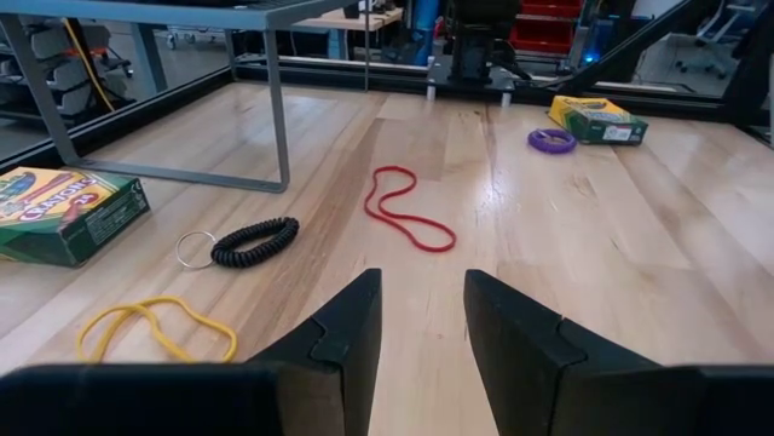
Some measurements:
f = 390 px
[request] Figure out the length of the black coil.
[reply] 5.7 cm.
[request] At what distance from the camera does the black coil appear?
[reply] 27.8 cm.
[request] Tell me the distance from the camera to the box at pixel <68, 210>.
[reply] 24.6 cm.
